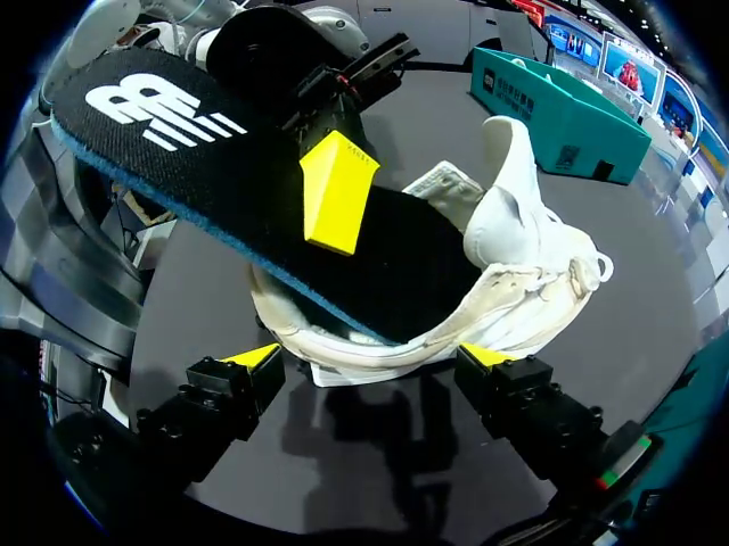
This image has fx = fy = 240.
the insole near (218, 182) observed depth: 59mm
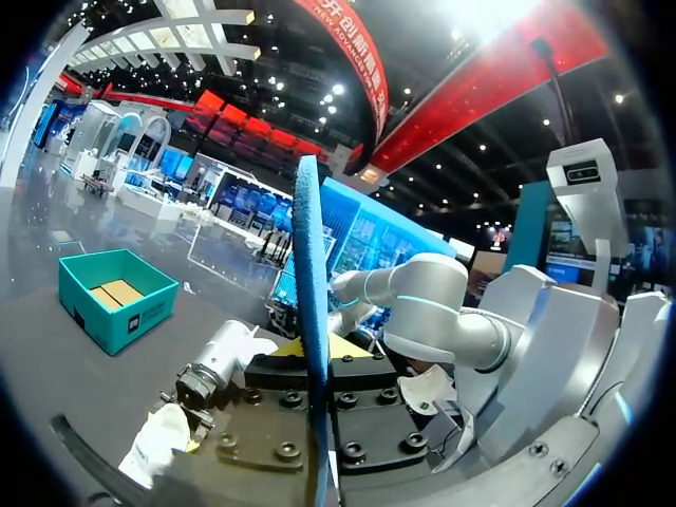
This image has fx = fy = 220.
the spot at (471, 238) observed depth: 7237mm
